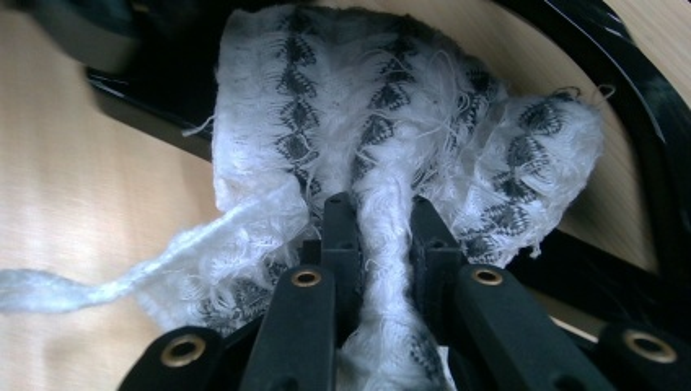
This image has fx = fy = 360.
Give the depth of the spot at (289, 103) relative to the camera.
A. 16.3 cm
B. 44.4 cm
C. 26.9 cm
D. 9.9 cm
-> D
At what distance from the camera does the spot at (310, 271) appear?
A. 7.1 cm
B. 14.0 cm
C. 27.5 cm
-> A
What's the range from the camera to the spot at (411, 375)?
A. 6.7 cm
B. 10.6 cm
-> A
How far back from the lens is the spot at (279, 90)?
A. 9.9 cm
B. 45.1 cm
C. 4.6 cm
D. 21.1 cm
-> A
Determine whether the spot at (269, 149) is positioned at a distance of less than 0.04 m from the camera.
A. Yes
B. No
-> B
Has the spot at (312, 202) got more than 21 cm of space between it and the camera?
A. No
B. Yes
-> A
